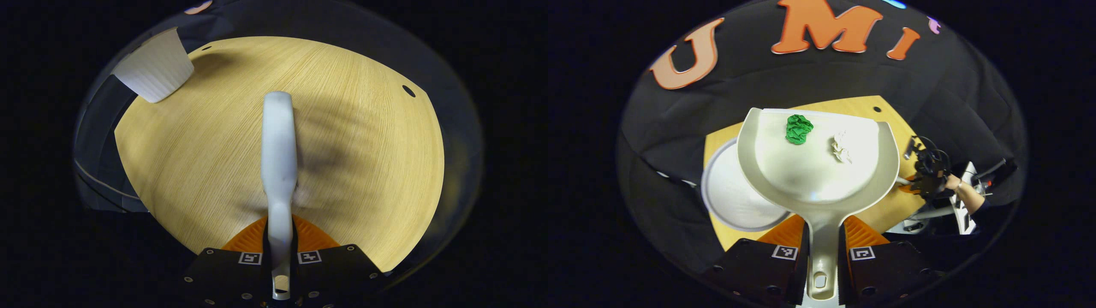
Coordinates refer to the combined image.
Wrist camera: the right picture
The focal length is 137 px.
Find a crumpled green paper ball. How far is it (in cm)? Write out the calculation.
Pixel: (799, 128)
Endpoints: (786, 123), (807, 135)
Size in the image = sqrt((807 - 786)**2 + (135 - 123)**2) = 24 px
Actual size ~ 3.1 cm
Distance from the camera = focal length * actual size / size in the image = 137 * 3.1 / 24 = 17.7 cm
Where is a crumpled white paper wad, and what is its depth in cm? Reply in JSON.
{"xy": [842, 146], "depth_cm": 16.8}
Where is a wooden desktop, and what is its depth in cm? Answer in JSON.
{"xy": [886, 205], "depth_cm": 47.7}
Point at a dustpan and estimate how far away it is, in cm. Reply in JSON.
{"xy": [817, 172], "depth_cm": 15.8}
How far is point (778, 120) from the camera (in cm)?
16.9
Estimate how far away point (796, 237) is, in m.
0.09
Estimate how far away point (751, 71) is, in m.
0.29
